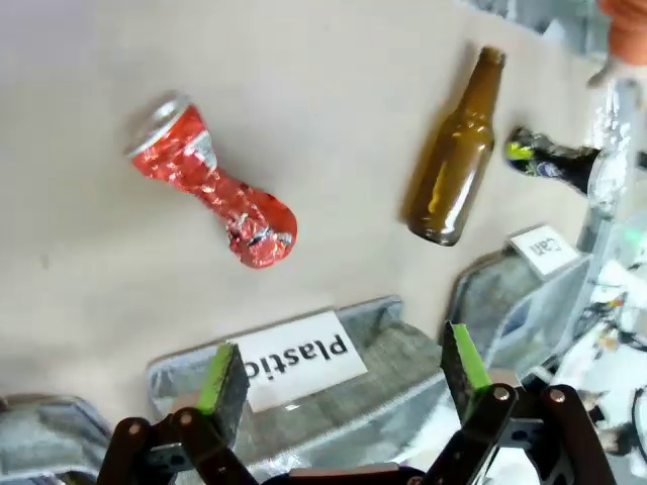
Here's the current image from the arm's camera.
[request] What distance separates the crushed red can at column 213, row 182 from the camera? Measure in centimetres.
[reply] 20.4 centimetres
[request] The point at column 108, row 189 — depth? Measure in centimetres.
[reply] 21.3 centimetres
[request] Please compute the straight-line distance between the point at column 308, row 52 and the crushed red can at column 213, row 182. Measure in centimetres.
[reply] 12.1 centimetres
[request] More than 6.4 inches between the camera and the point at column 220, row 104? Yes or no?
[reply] yes
